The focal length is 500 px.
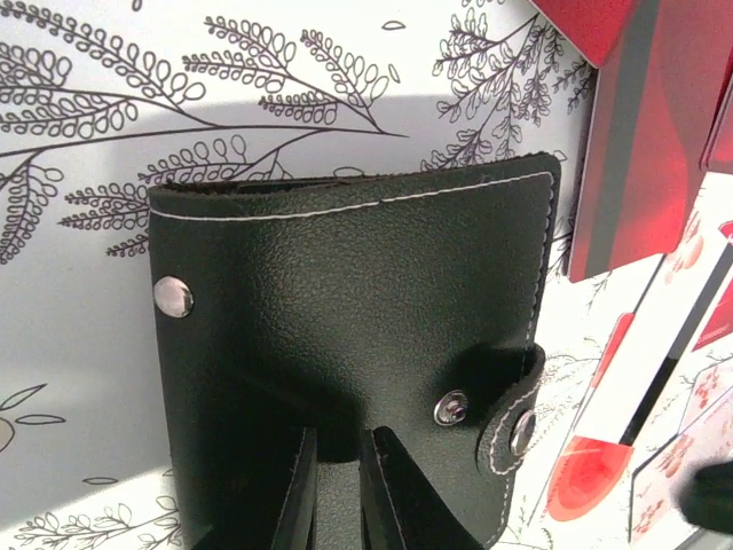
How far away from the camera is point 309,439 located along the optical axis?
84 mm

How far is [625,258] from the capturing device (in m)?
0.153

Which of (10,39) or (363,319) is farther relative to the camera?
(363,319)

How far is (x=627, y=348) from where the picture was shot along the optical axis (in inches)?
6.99

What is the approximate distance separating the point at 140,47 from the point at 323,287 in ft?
0.147

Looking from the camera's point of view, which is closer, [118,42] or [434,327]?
[118,42]

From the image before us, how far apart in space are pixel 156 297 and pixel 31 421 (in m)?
0.029

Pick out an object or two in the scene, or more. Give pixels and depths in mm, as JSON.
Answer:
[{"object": "black card holder", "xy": [346, 299], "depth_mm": 85}]

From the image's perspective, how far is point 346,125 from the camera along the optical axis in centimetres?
9.1

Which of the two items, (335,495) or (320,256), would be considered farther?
(335,495)

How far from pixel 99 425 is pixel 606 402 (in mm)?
167

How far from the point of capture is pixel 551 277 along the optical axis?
0.140 m

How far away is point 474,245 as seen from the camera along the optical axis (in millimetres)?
96

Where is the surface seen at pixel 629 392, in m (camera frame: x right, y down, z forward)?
(0.097, 0.044, 0.190)

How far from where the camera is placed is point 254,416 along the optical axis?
0.084 meters

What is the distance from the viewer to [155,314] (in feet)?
0.269

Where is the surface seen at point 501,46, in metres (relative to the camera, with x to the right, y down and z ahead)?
(0.028, -0.047, 0.104)

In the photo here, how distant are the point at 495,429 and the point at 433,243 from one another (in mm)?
44
